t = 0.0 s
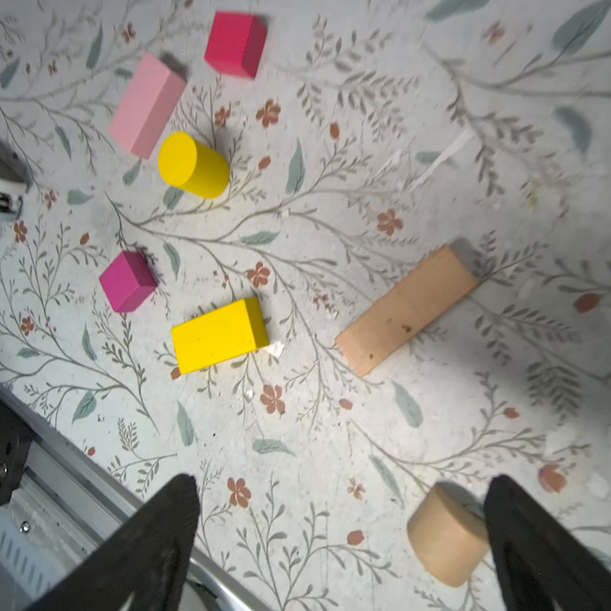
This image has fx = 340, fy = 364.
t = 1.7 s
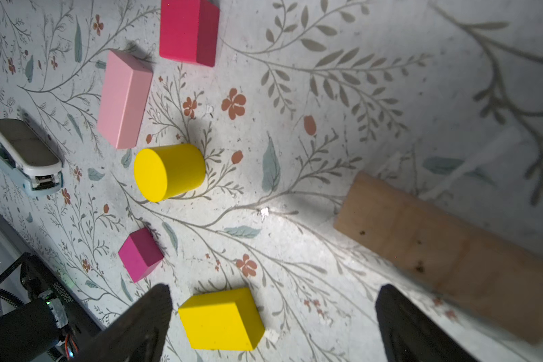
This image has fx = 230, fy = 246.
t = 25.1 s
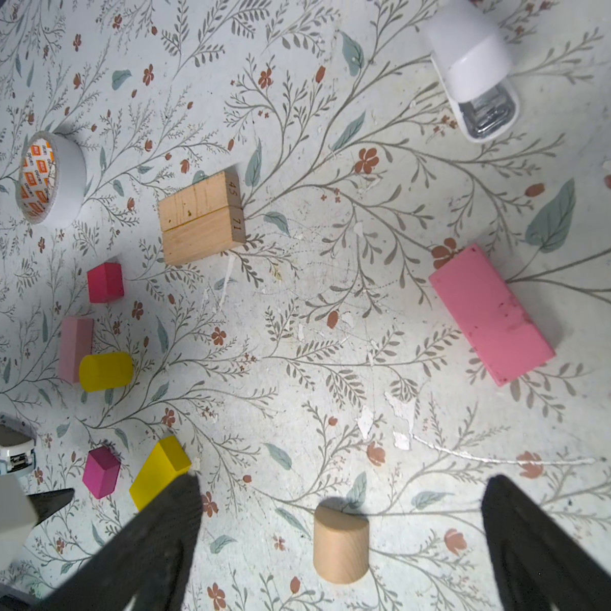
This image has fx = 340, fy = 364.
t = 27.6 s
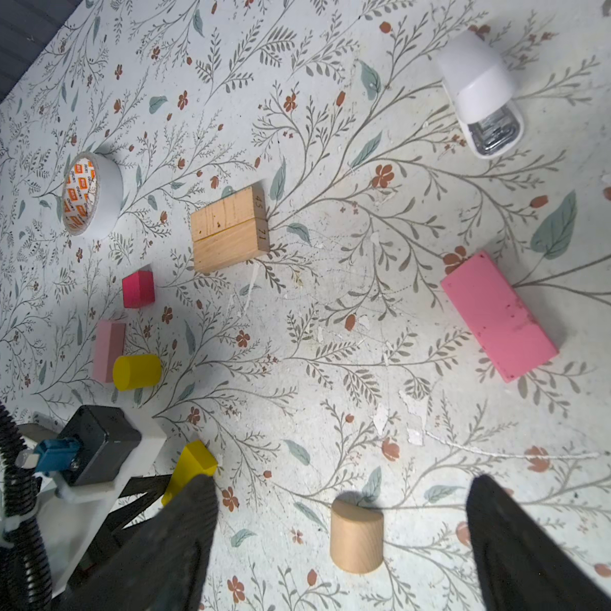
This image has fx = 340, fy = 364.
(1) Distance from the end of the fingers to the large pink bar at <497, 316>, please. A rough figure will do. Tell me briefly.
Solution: About 12 cm straight-line.
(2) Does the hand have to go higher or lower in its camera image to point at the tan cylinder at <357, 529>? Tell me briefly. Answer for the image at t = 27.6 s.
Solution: Down, toward the tan cylinder at <357, 529>.
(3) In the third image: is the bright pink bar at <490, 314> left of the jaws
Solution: Nope
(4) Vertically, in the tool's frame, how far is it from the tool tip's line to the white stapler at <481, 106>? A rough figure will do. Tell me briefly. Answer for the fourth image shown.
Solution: 9 cm up in the wrist view.
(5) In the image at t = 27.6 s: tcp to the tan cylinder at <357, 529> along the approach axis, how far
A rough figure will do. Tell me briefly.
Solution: Something like 6 cm.
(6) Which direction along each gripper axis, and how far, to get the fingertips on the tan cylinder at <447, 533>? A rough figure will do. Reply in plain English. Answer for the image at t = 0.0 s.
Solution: About 5 cm to the right, 8 cm down and 4 cm forward.
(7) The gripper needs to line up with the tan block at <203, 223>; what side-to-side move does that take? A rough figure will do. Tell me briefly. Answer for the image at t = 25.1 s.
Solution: About 10 cm to the left.
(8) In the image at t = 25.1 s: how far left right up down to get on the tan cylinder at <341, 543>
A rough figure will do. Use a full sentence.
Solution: The offset is 0 cm to the right and 12 cm down.
